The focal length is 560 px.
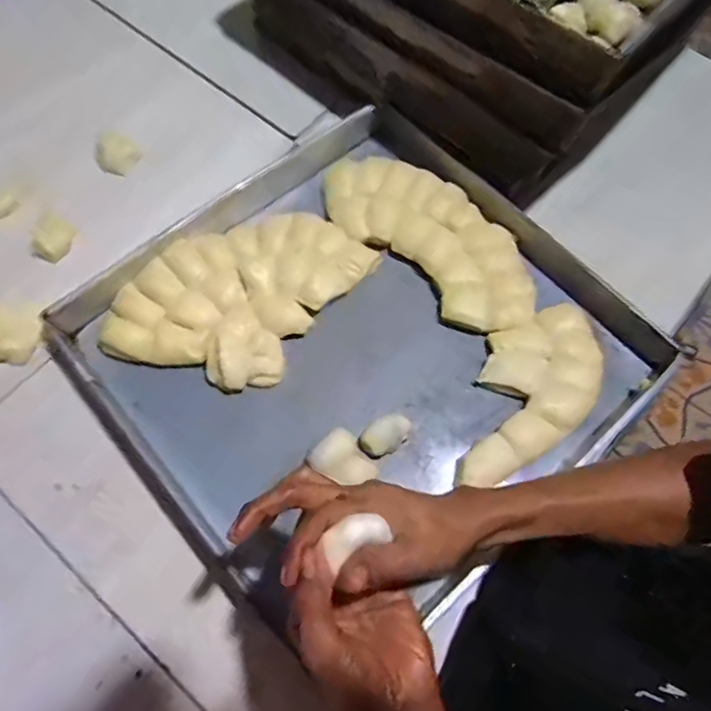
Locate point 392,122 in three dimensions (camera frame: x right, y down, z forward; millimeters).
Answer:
(44, -275, 655)

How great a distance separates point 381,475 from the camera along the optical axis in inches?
21.22

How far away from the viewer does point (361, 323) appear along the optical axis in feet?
1.97

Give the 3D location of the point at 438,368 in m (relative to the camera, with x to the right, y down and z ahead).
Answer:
(0.087, 0.014, 0.581)

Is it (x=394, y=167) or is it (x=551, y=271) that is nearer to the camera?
(x=551, y=271)

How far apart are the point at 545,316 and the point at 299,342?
26.6 centimetres

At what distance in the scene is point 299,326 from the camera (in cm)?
59.2

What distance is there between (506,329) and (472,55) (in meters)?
0.28

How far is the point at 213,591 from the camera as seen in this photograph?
496 millimetres

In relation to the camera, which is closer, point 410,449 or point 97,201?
point 410,449

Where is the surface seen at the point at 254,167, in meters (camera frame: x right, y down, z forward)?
(-0.141, -0.262, 0.774)

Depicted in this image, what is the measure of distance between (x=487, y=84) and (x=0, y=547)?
64.5 cm

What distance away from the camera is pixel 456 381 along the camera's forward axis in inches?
22.65

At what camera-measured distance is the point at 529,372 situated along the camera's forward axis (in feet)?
1.87

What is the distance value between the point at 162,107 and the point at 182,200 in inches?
4.88

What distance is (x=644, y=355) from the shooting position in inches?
23.38

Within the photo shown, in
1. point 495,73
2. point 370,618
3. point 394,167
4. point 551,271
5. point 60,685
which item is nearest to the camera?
point 370,618

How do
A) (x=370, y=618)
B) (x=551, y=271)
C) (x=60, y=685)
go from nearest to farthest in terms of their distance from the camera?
(x=370, y=618) → (x=60, y=685) → (x=551, y=271)

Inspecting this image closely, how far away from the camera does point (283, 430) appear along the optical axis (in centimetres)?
56.7

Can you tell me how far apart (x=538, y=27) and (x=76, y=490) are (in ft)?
1.98

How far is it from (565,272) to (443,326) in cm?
14.6

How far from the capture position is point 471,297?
600 millimetres

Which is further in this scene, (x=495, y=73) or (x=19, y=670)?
(x=495, y=73)
